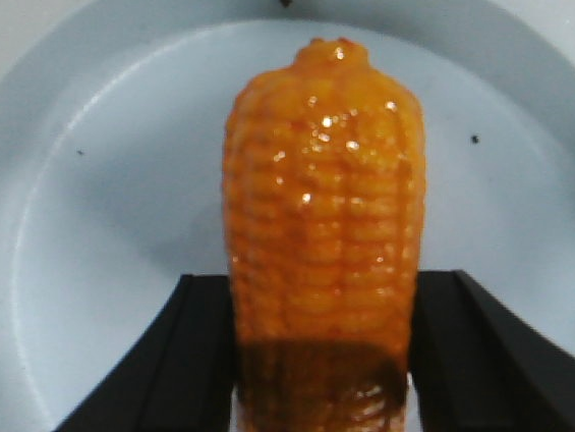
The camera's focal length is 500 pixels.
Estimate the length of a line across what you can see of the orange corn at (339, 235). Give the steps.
Physical span ≈ 3.7 cm
Edge pixels: (225, 235), (420, 235)
Span in the image = 420 − 225 = 195 px
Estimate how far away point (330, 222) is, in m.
0.087
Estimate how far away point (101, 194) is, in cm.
13.5
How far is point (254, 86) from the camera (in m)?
0.093
